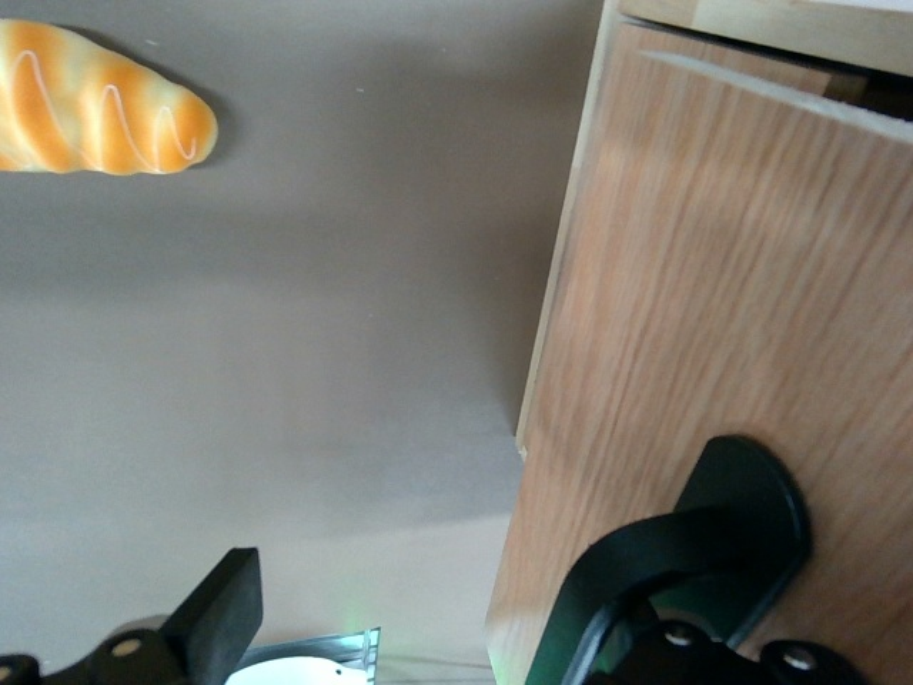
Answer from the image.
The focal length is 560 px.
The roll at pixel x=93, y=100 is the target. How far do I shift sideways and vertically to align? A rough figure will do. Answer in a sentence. Relative to where the gripper currently aims, the roll at pixel x=93, y=100 lies 15 centimetres left and 15 centimetres up.
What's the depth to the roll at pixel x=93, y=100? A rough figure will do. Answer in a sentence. From the viewpoint of this photo, the roll at pixel x=93, y=100 is 24 centimetres away.
